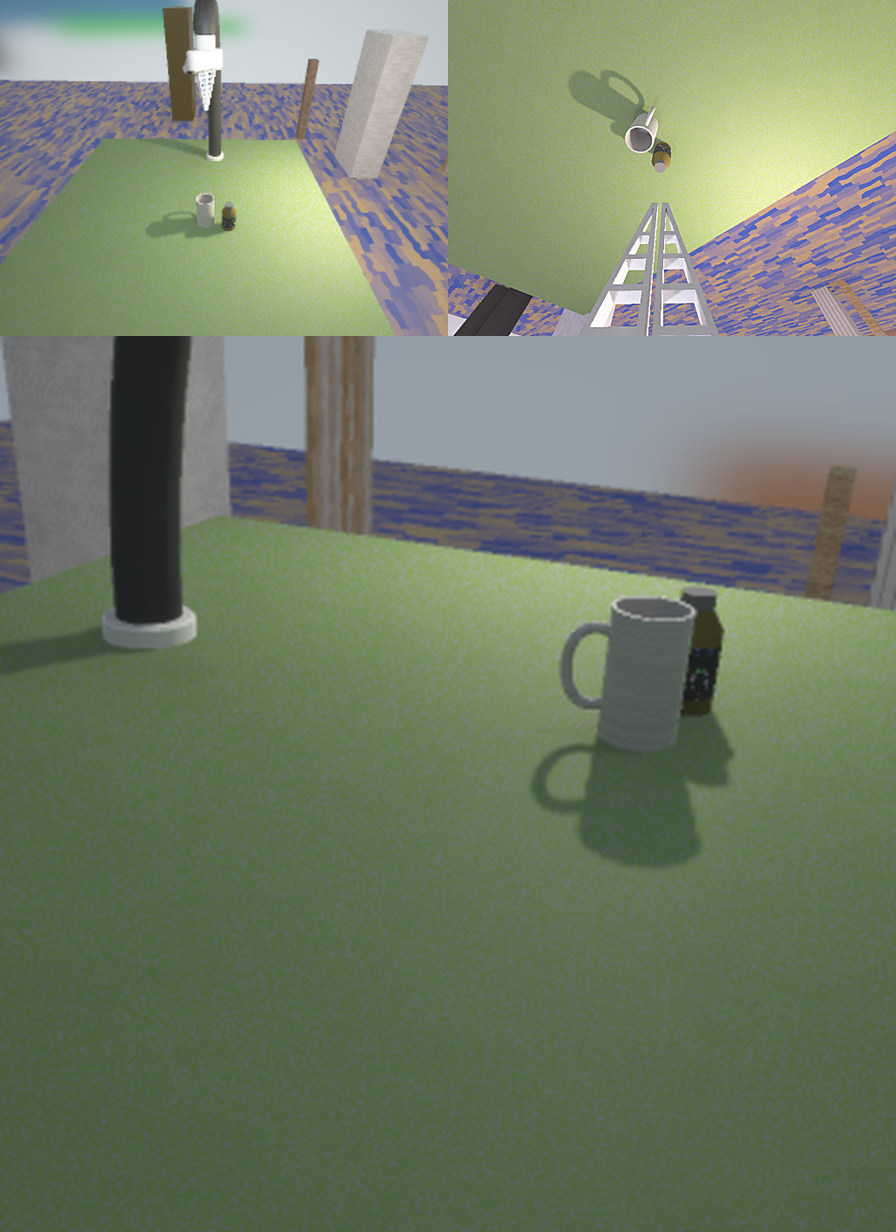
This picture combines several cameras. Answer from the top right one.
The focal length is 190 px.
Give me the side offset to the mug, measured from the fingertips. Report lengths in metres.

left: 0.075 m

how far r the fingers from the bottle
Report lengths in metres.

0.347 m

depth of the mug
Report lengths in metres.

0.523 m

